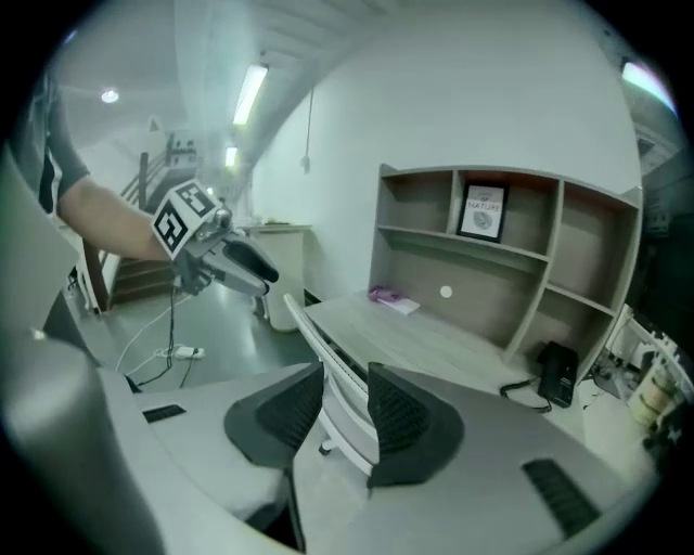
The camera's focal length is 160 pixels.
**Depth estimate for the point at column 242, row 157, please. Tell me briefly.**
3.36 m from the camera.

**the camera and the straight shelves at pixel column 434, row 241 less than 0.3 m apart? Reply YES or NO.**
NO

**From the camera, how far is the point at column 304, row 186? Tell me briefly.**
The depth is 1.45 m.

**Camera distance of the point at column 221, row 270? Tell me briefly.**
Around 0.19 m.

